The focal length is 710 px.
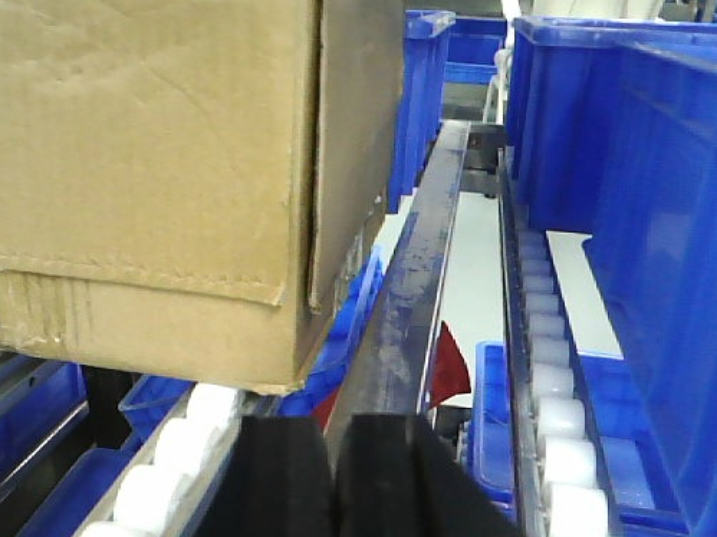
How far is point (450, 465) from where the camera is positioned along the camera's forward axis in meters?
0.10

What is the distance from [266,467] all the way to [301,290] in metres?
0.24

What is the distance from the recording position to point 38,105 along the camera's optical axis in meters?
0.31

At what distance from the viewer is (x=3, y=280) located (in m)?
0.35

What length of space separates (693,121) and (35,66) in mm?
299

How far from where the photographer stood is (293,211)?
308 millimetres

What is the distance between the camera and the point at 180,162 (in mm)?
304

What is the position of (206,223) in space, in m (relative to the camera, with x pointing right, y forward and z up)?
(-0.068, 0.313, 0.020)

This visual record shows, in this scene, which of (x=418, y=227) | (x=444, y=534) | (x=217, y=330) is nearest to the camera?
(x=444, y=534)

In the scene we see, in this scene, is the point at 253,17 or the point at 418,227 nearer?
the point at 253,17

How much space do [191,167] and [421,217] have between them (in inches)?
10.92

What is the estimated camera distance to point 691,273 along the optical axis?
12.67 inches

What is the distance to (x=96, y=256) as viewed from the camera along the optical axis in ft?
1.08

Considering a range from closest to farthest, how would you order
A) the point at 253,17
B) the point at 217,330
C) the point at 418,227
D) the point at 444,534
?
the point at 444,534 → the point at 253,17 → the point at 217,330 → the point at 418,227

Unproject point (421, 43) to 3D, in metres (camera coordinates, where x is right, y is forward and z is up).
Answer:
(0.057, 0.647, 0.204)

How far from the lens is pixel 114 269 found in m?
0.33

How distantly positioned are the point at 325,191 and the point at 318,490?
0.24 m

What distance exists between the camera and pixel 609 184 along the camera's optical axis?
0.53 m

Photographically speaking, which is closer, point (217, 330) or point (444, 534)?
point (444, 534)

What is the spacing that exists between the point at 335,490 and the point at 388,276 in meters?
0.37

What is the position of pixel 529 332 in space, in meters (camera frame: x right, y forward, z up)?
(0.104, 0.438, -0.039)

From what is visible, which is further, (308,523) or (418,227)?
(418,227)

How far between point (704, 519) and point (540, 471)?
0.243 ft
